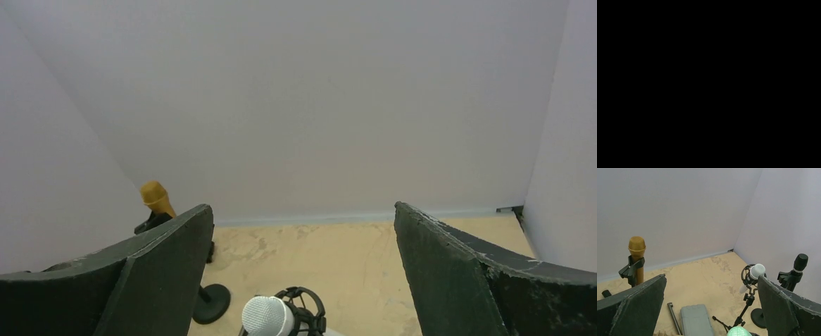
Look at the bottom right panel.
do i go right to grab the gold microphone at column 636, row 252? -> No
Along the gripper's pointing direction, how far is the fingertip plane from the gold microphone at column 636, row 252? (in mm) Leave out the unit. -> 222
